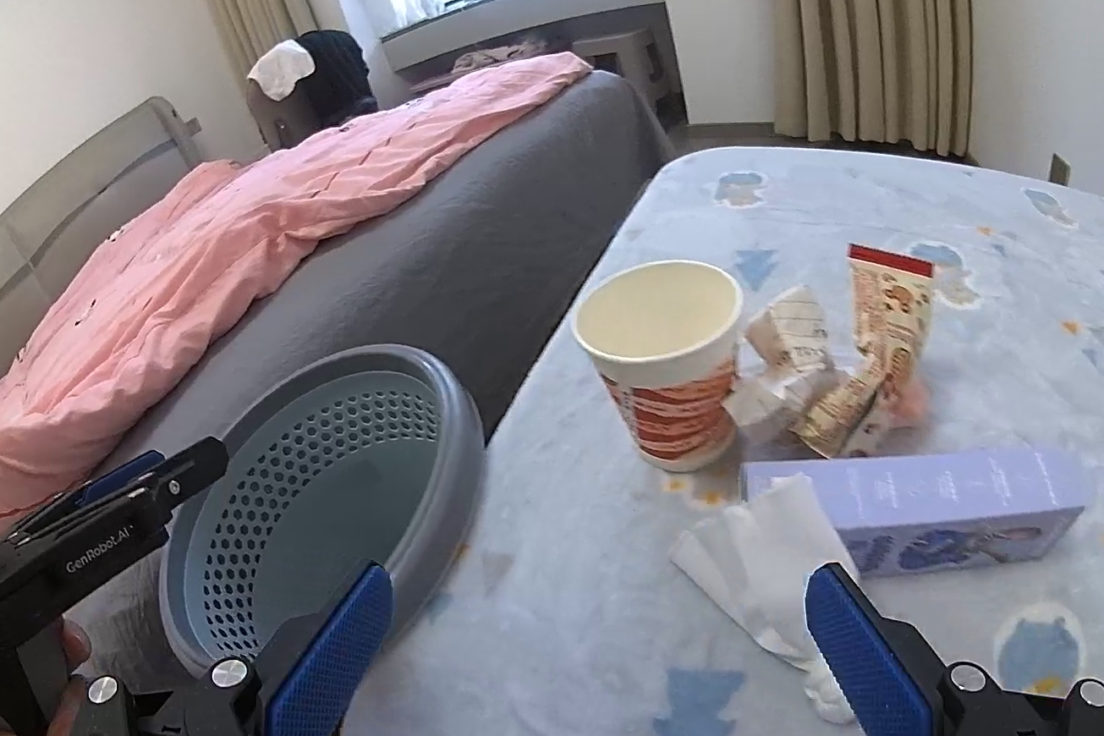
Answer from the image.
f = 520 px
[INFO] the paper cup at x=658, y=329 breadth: 6.0 cm.
